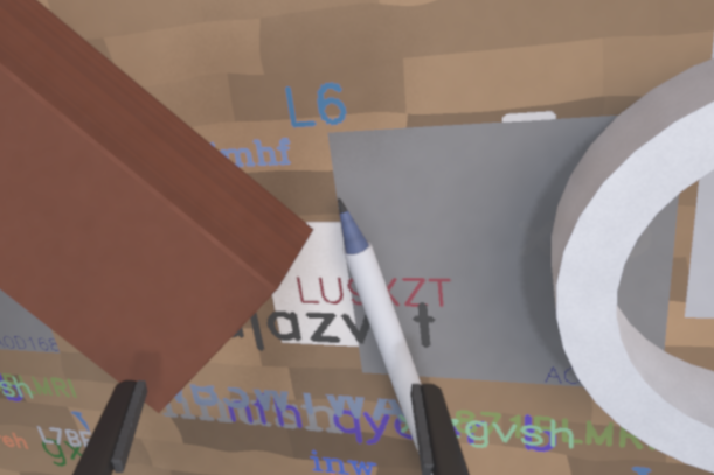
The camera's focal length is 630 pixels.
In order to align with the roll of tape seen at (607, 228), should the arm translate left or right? Right, no doubt.
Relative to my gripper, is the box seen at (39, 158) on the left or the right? The box seen at (39, 158)? left.
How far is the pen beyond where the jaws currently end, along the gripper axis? It's 2.9 cm.
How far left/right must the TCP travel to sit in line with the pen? Just about 2.7 cm right.
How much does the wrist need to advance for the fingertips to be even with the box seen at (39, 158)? Around 3.0 cm forward.
